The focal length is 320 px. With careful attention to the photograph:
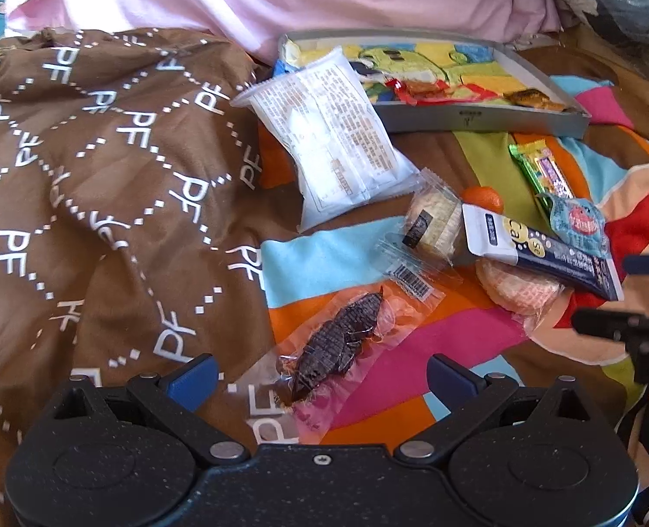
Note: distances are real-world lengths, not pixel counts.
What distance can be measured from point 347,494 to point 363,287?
0.540 ft

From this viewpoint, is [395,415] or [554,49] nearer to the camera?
[395,415]

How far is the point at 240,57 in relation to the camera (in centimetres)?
24.6

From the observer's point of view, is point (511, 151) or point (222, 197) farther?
point (511, 151)

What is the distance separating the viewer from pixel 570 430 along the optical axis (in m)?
0.050

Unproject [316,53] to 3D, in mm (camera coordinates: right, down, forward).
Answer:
(-10, -299, 392)

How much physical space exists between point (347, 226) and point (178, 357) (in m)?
0.142

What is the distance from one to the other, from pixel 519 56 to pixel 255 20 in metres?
0.388

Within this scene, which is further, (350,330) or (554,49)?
(554,49)

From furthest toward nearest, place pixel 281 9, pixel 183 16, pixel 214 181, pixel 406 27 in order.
pixel 406 27
pixel 281 9
pixel 183 16
pixel 214 181

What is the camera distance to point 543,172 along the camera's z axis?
25.1cm

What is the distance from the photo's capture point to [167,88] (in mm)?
217

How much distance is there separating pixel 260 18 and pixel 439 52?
0.867 ft

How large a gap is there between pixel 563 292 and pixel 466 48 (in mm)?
417

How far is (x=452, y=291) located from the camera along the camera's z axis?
0.693 feet

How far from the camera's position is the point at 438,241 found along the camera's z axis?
0.666 feet

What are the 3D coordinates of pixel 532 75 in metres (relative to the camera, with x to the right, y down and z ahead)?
(0.294, -0.271, 0.331)

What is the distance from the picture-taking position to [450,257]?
20.2 centimetres

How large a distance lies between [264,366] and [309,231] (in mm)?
104

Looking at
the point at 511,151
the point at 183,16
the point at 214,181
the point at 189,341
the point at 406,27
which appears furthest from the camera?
the point at 406,27

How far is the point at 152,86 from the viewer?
0.215 metres

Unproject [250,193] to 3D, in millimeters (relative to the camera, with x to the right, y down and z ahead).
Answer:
(-59, -57, 254)

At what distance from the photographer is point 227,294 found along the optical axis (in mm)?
188
